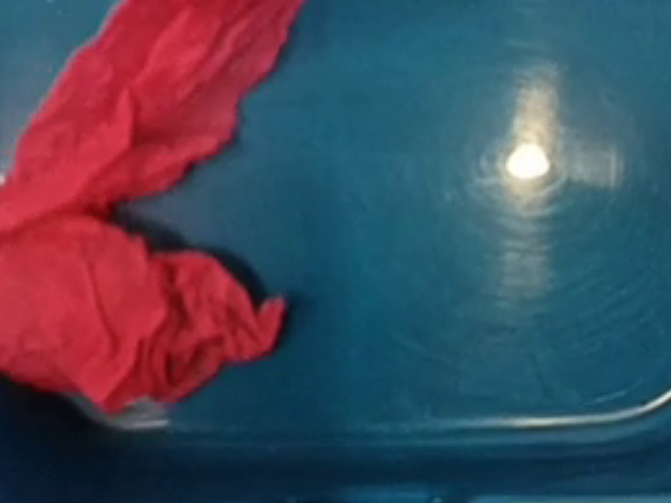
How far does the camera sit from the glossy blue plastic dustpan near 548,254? 103 millimeters
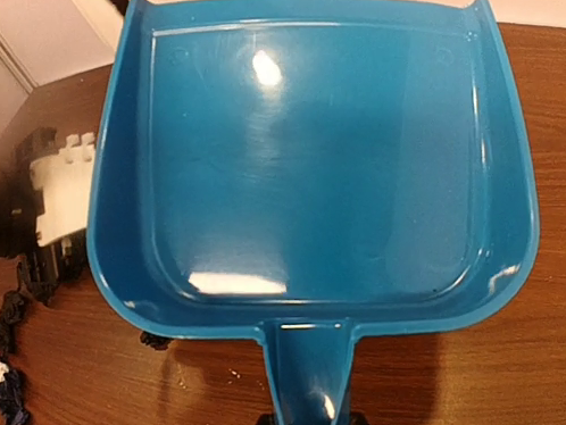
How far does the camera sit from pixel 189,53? 121 millimeters
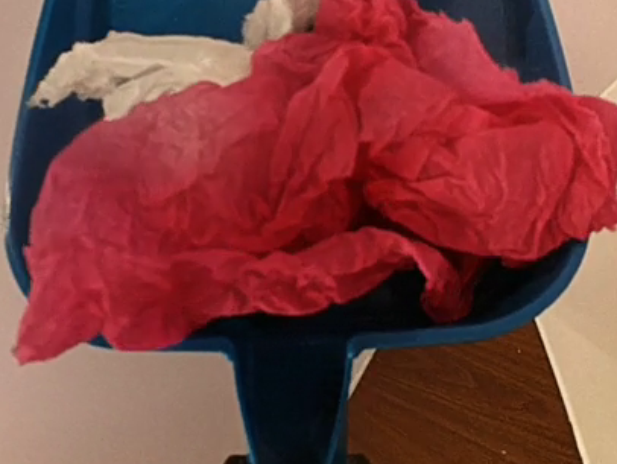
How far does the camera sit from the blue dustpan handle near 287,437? 80 millimeters
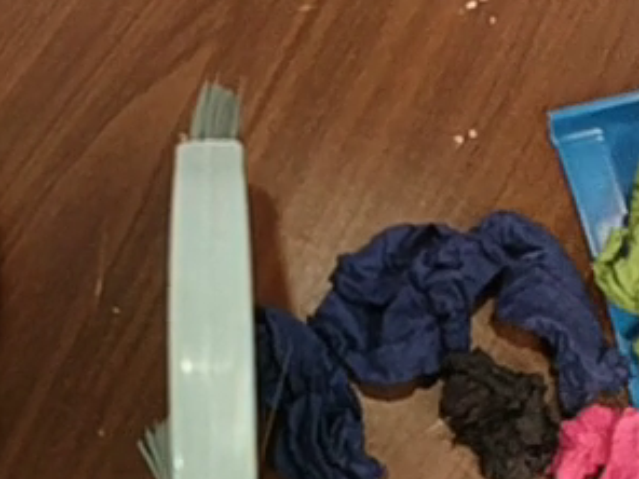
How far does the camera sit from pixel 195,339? 83 millimeters
